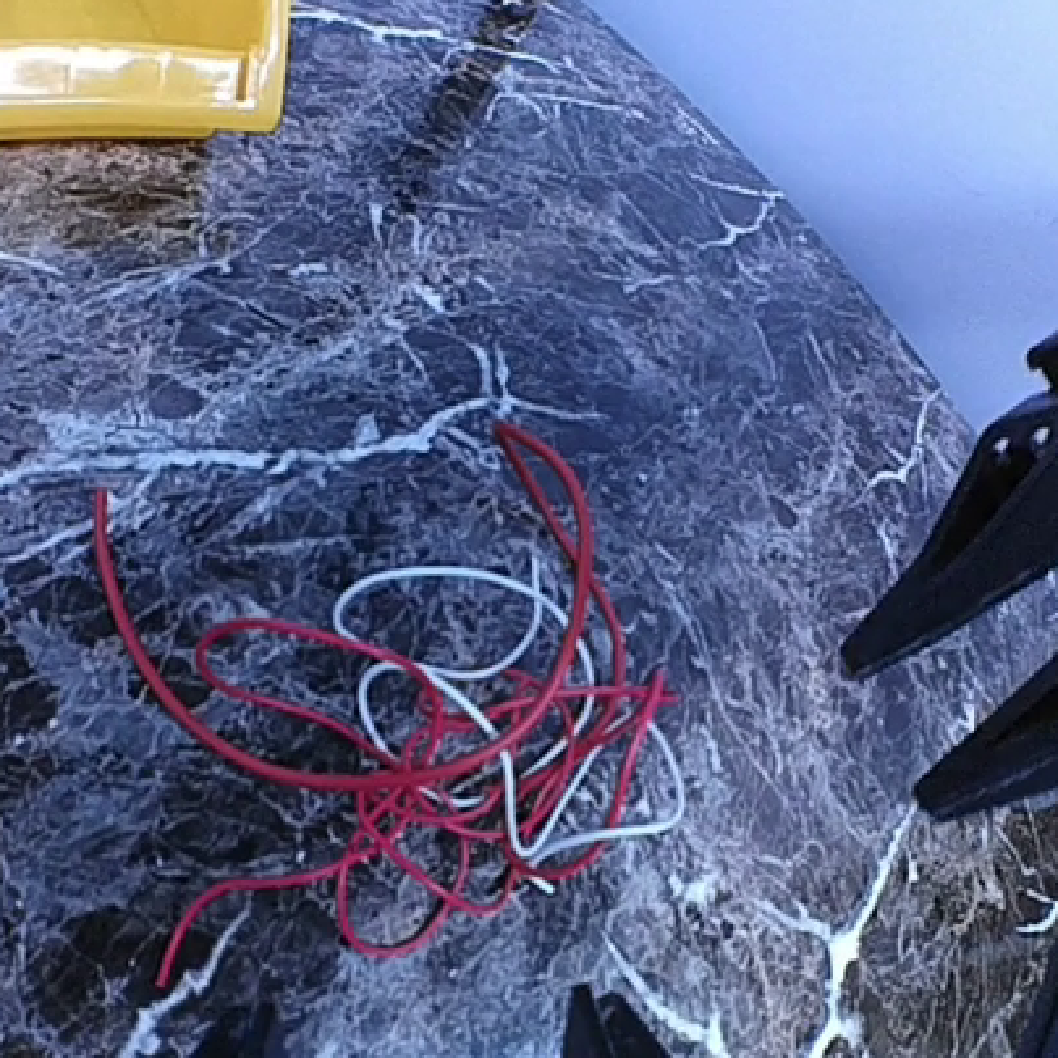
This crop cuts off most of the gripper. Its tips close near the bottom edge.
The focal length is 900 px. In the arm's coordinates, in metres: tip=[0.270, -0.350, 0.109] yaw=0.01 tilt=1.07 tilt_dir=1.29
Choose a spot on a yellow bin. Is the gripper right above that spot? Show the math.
Yellow bin: at (98, 64)
Going straight down, the gripper lands at: (213, 1056)
Gap right in the picture ≈ -0.082 m
Gap up in the picture ≈ 0.256 m
Picture right, in the arm's axes = (cos(yaw), sin(yaw)) = (cos(0.01), sin(0.01)) = (1.000, 0.010)
Picture up, in the arm's axes = (-sin(yaw), cos(yaw)) = (-0.010, 1.000)
Move = gap right × picture right + gap up × picture up = -0.082 × (1.000, 0.010) + 0.256 × (-0.010, 1.000) = (-0.085, 0.255) m
Target = tip + move = (0.270, -0.350) + (-0.085, 0.255) = (0.185, -0.095) m
Length of the move = √((-0.085)² + 0.255²) = 0.269 m
Lined up (within 0.02 m)? 0.269 ≥ 0.02, so no
